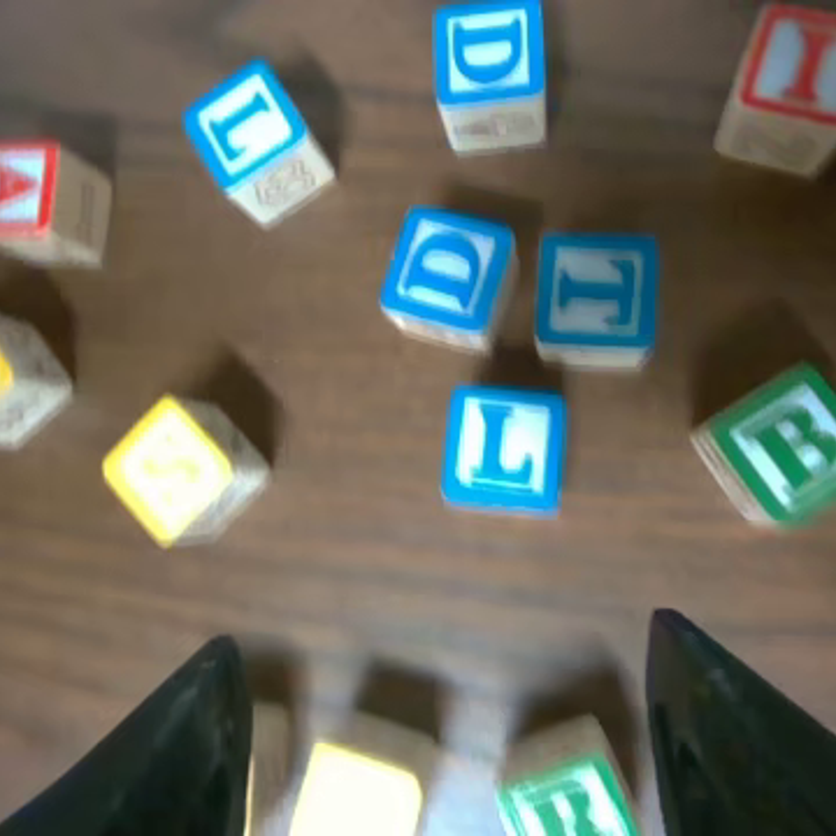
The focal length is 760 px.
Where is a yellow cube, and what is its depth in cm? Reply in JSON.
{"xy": [166, 467], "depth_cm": 21.3}
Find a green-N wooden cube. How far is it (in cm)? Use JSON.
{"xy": [786, 449], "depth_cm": 18.5}
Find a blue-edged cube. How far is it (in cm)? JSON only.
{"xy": [263, 159], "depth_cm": 21.7}
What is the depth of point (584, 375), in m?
0.225
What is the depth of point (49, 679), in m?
0.245
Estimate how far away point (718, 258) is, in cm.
22.2
